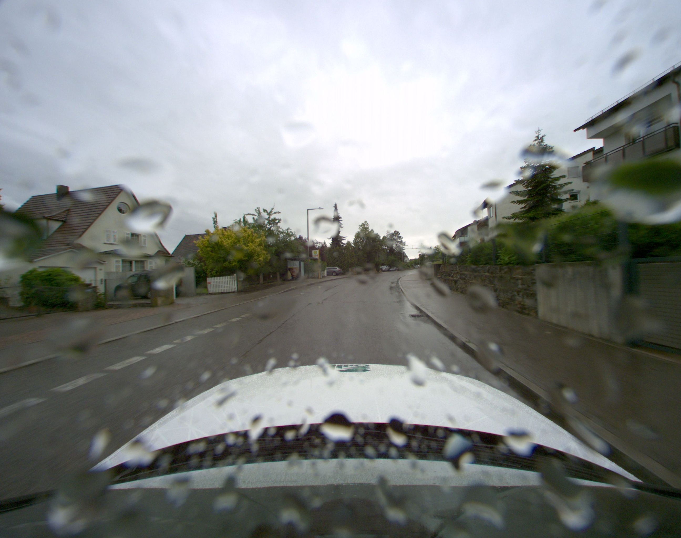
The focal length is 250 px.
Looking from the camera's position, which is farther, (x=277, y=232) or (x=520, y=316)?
(x=277, y=232)

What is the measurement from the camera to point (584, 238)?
533 centimetres

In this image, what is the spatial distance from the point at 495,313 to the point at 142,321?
10.0m

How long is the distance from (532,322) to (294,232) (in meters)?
20.3

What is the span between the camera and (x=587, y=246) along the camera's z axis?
5308 millimetres

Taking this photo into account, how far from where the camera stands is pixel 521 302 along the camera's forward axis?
7.41 meters

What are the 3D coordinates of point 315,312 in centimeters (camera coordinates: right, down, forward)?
(-100, 152, 866)

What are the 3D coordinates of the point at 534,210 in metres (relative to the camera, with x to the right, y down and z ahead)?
(10.49, -3.14, 14.11)

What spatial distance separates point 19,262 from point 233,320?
1433cm

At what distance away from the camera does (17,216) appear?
2558cm

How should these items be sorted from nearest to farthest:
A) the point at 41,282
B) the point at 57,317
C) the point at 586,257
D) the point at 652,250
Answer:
the point at 652,250
the point at 586,257
the point at 57,317
the point at 41,282

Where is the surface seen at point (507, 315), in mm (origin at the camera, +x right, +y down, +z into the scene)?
(4470, 1323, 7040)

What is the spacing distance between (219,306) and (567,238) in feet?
35.8

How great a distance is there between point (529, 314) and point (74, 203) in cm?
3681

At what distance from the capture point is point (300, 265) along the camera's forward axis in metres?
24.2

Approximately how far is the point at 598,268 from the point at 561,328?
1.54 m

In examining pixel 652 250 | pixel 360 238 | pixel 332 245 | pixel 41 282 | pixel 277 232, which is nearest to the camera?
pixel 652 250

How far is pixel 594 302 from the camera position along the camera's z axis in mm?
4898

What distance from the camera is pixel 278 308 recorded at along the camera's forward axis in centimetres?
956

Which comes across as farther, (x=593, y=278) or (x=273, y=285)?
(x=273, y=285)

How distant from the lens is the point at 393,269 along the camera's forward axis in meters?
78.4

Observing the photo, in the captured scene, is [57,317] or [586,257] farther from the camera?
[57,317]

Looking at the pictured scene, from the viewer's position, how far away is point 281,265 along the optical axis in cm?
2352
